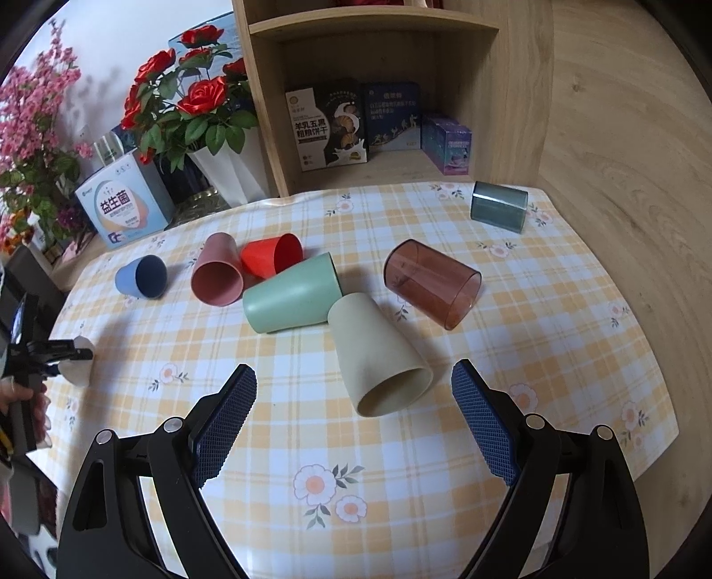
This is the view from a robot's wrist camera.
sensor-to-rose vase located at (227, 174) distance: 0.454 m
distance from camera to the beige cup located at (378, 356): 0.209 m
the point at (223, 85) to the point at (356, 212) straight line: 0.313 m
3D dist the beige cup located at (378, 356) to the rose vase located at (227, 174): 0.453 m
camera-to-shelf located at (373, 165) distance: 0.651 m
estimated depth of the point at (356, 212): 0.466 m
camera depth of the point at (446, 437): 0.218 m
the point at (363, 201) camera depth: 0.480 m
